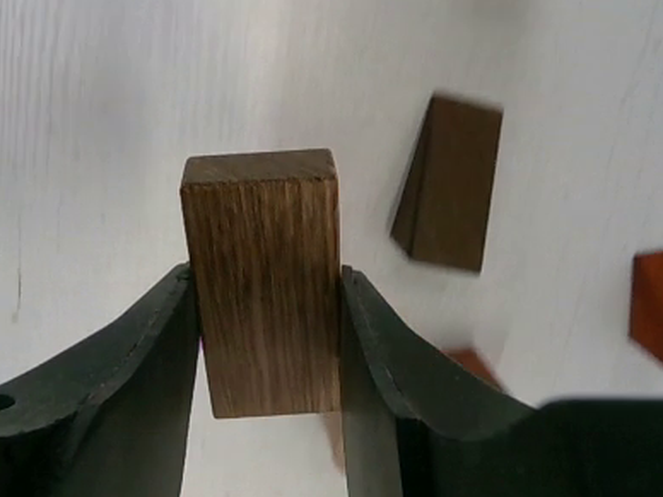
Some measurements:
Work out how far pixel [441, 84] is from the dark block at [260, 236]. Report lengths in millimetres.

About 141 millimetres, straight-line.

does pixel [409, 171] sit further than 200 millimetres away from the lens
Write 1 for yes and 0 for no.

1

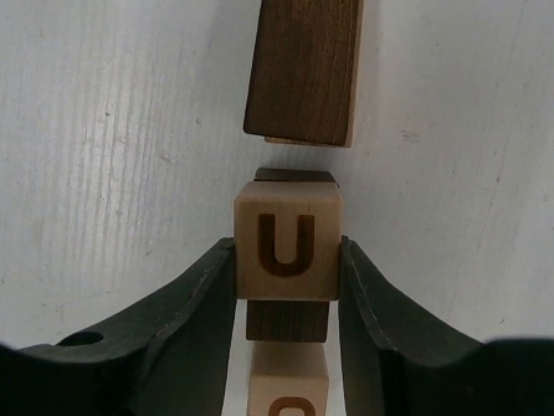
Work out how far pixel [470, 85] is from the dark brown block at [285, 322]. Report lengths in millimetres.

About 117 millimetres, straight-line.

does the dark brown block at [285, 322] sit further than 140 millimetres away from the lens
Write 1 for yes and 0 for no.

1

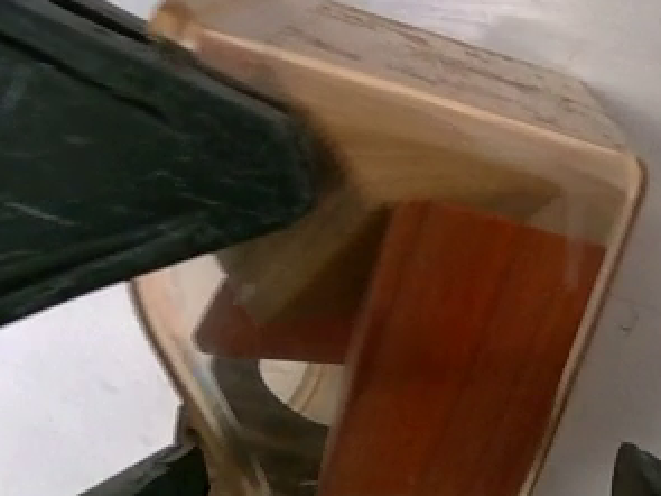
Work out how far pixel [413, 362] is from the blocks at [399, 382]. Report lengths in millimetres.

About 4 millimetres, straight-line.

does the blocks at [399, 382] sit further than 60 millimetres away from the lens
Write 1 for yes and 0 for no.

1

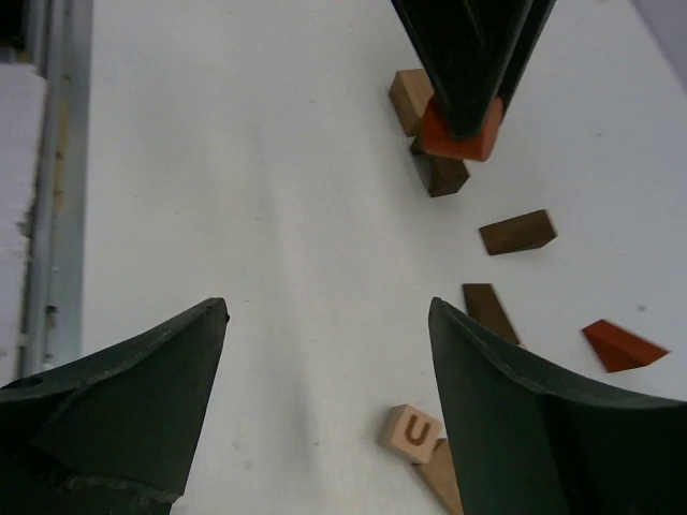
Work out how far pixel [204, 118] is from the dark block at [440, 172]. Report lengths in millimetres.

About 223 millimetres, straight-line.

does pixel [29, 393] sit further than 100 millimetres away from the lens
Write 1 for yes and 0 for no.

0

